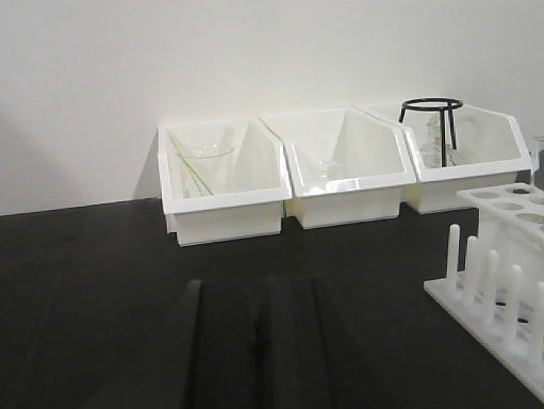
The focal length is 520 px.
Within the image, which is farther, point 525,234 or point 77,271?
point 77,271

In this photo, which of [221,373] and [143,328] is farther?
[143,328]

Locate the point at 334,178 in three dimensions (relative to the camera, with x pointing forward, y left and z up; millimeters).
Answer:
(850, -101, 42)

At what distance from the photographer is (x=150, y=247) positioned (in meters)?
0.648

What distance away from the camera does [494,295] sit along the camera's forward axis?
446mm

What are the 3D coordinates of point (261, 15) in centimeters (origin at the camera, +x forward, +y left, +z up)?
(77.8, 1.6, 28.2)

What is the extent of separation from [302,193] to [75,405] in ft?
1.124

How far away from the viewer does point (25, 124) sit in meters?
0.759

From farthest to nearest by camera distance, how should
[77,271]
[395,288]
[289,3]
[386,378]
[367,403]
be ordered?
[289,3]
[77,271]
[395,288]
[386,378]
[367,403]

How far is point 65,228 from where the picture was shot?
2.391 ft

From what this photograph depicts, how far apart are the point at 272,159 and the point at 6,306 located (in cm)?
33.9

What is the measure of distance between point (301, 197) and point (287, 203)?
0.059 meters

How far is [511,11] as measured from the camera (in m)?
0.859

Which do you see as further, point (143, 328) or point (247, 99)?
point (247, 99)

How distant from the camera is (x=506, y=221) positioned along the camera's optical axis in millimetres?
430

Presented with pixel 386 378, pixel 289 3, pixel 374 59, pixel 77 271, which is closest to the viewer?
pixel 386 378

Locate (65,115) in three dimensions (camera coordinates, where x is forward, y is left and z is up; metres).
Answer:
(0.767, 0.305, 0.131)

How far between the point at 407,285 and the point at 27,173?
0.576 metres

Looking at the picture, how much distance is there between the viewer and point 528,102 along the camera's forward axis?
0.922m

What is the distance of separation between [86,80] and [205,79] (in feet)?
0.571

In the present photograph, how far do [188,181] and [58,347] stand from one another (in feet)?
0.927

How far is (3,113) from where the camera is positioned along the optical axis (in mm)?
749

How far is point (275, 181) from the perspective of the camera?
65.0cm
